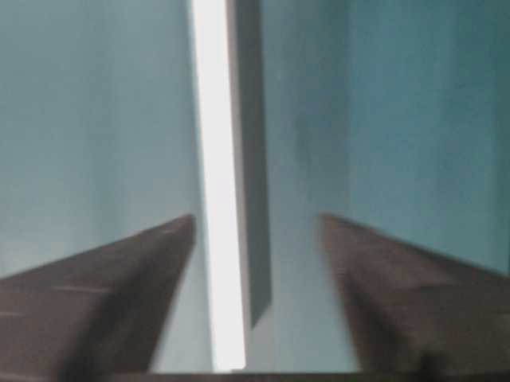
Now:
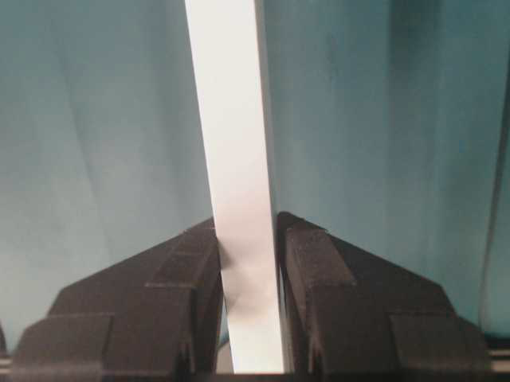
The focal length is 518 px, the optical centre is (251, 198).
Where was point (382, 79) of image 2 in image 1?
[366, 169]
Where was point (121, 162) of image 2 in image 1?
[39, 263]
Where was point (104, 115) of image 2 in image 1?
[21, 203]
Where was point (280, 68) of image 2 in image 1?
[239, 151]
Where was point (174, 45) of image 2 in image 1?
[111, 120]
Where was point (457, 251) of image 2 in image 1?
out of view
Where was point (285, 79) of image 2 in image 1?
[246, 164]
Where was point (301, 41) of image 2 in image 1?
[266, 119]
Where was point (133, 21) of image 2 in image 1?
[61, 88]
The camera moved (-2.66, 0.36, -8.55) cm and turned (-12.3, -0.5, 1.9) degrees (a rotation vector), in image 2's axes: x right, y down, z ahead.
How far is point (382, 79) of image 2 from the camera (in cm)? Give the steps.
In image 1: (366, 169)
Lens distortion: small
Corrected for the turn = (366, 169) rotated by (12.3, 0.5, -1.9) degrees = (372, 50)
Disparity in y = 50 − 79 = -29 px
Pixels from centre = 50 − 198 = -148 px
Depth = (focal length × move down − pixels from centre × move ahead) ÷ disparity = (518 × 0.36 − (-148) × (-8.55)) ÷ (-29) = (186.48 − 1265.4) ÷ (-29) = -1078.92 ÷ (-29) = 37.2 cm
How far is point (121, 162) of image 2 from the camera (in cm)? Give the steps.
In image 1: (39, 263)
Lens distortion: small
Corrected for the turn = (39, 263) rotated by (12.3, 0.5, -1.9) degrees = (46, 158)
Disparity in x = 46 − 121 = -75 px
Pixels from centre = 46 − 251 = -205 px
Depth = (focal length × move right − pixels from centre × move ahead) ÷ disparity = (518 × (-2.66) − (-205) × (-8.55)) ÷ (-75) = (-1377.88 − 1752.75) ÷ (-75) = -3130.63 ÷ (-75) = 41.7 cm
